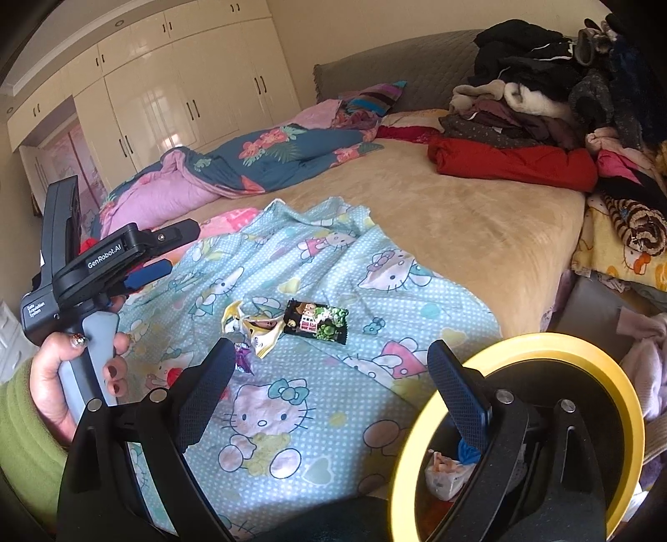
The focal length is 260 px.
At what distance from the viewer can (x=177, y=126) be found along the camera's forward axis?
1.970m

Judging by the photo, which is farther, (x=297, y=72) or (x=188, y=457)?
(x=297, y=72)

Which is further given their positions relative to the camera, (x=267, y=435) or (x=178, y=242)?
(x=267, y=435)

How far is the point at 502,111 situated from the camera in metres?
0.530

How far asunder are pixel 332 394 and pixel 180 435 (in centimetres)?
20.2

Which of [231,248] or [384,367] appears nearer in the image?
[384,367]

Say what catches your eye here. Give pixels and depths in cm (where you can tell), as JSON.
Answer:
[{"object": "black snack packet", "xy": [316, 321], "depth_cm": 30.3}, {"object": "purple wrapper", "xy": [243, 360], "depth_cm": 29.3}, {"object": "crumpled yellow-white wrapper", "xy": [250, 325], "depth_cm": 31.5}, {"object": "yellow-rimmed black bin", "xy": [584, 346]}]

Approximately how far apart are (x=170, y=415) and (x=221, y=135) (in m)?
2.961

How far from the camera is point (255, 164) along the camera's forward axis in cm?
87.5

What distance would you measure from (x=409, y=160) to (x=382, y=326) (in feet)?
2.377

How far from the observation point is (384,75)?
1.283 m

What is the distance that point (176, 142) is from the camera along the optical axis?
2.053m

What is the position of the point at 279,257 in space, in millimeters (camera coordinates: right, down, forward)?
(-92, -29, 443)

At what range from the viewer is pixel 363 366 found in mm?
251

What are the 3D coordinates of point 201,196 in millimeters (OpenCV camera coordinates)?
(-588, -352, 1016)

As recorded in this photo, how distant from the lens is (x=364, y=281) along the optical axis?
35.4cm

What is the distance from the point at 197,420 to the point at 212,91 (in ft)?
9.919

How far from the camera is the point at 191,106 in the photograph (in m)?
1.947
